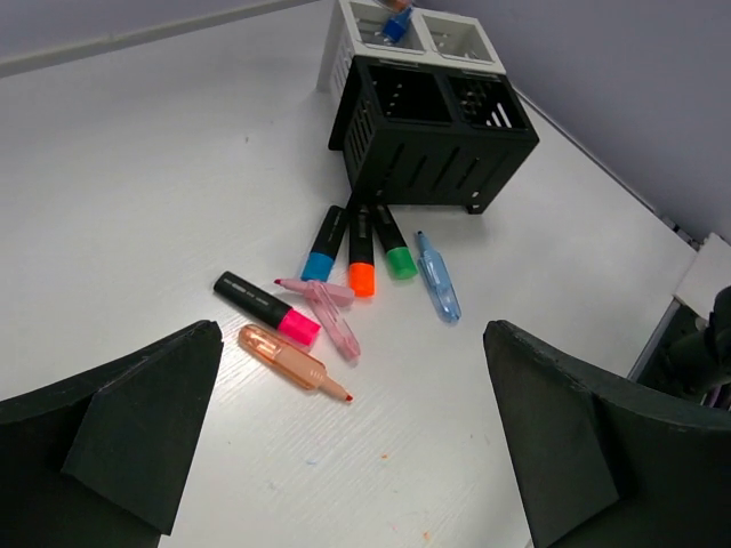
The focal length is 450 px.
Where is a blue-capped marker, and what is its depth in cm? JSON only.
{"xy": [430, 262], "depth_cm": 50.4}
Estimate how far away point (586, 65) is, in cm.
71.3
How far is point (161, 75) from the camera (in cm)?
53.5
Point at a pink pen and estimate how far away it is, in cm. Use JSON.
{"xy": [344, 296], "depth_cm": 43.8}
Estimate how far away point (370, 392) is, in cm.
41.8
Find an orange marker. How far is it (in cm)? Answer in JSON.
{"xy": [288, 360], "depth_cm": 39.8}
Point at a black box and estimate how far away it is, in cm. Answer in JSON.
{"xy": [435, 136], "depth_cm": 43.1}
